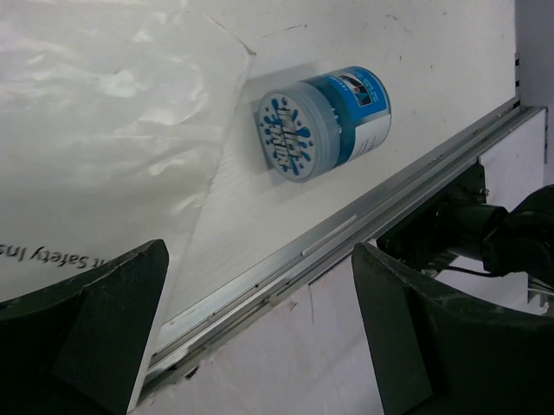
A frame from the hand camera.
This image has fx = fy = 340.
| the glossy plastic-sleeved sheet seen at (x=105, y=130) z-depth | 187 mm |
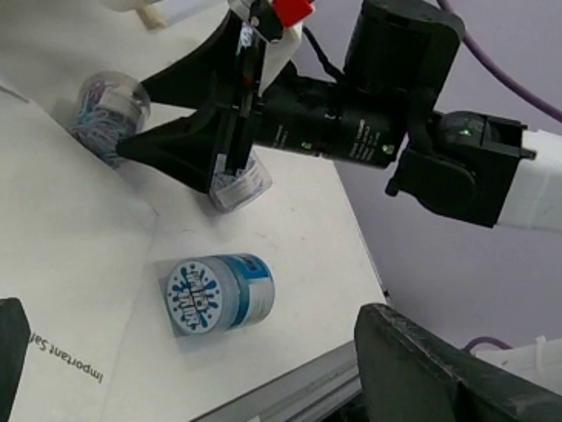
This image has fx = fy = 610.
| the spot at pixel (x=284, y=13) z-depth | 367 mm |
